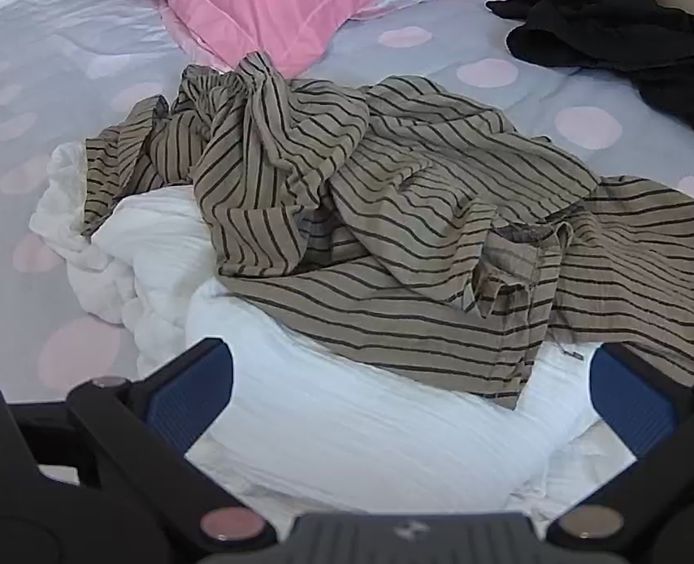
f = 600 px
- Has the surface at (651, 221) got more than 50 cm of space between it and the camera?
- no
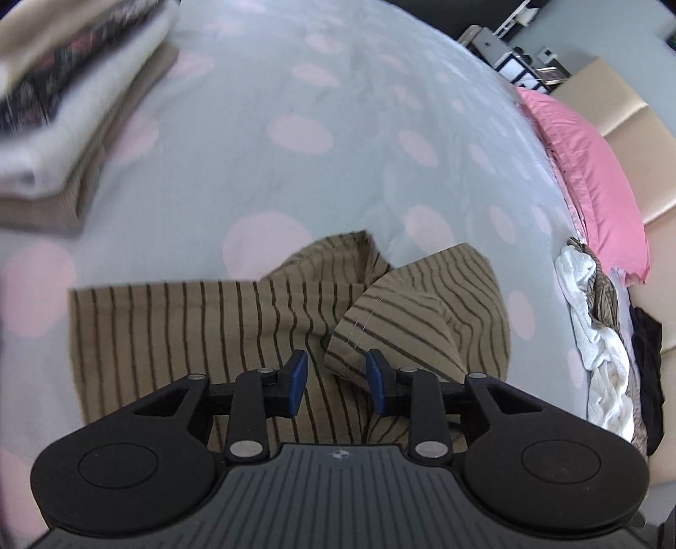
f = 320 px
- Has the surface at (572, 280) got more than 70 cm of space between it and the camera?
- no
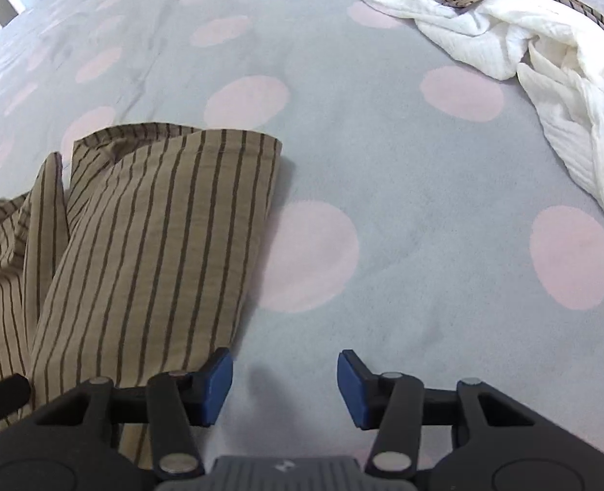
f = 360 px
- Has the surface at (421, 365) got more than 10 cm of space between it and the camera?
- yes
